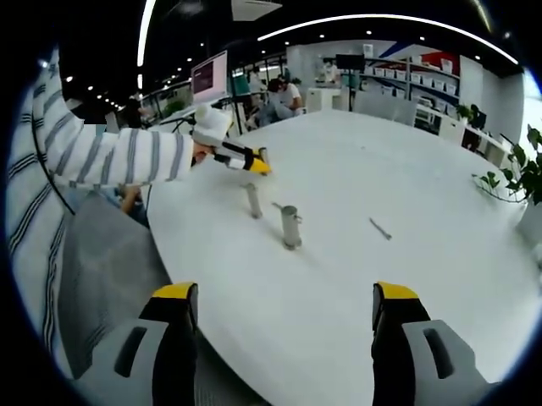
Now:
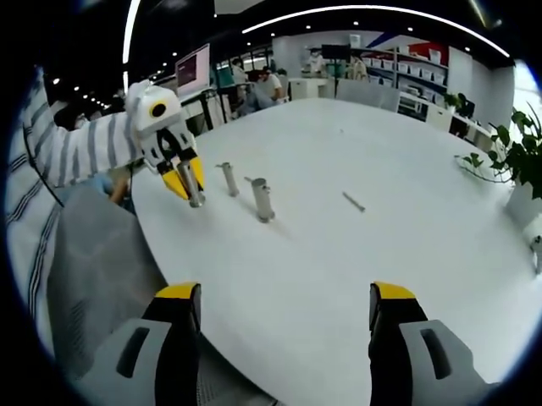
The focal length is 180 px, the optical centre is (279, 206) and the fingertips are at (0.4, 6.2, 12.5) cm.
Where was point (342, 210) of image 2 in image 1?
[368, 237]
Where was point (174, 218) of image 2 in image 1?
[193, 235]
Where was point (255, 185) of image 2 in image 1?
[285, 213]
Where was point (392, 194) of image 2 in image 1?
[415, 219]
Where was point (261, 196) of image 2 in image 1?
[290, 225]
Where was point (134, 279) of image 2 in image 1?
[144, 290]
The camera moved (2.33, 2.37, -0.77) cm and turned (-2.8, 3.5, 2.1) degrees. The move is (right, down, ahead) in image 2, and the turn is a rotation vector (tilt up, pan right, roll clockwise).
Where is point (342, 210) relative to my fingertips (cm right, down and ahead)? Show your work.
Match in image 1: (368, 237)
Lens distortion: too large to triangulate
Depth ≈ 26.4 cm
Right of the camera ≈ 9.6 cm
Down from the camera ≈ 0.5 cm
From the fingertips = (right, down, depth) - fingertips = (9.6, 0.5, 26.4) - (0.4, 6.2, 12.5) = (9.2, -5.7, 13.9) cm
Between the fingers? no
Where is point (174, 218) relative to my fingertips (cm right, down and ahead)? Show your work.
Match in image 1: (193, 235)
Lens distortion: too large to triangulate
Depth ≈ 28.7 cm
Right of the camera ≈ -19.1 cm
Down from the camera ≈ 2.2 cm
From the fingertips = (right, down, depth) - fingertips = (-19.1, 2.2, 28.7) - (0.4, 6.2, 12.5) = (-19.5, -4.0, 16.2) cm
Between the fingers? no
